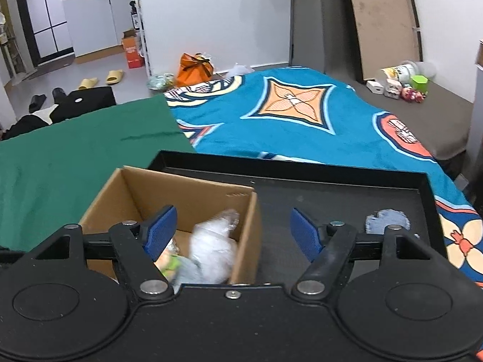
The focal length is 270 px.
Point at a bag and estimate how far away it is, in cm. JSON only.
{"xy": [196, 69], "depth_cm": 131.2}
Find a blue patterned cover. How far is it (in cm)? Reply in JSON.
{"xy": [296, 112], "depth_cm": 50.4}
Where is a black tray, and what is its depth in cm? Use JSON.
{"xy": [329, 193], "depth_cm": 33.1}
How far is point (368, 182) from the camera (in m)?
0.327
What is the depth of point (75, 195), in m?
0.370
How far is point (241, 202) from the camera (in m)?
0.240
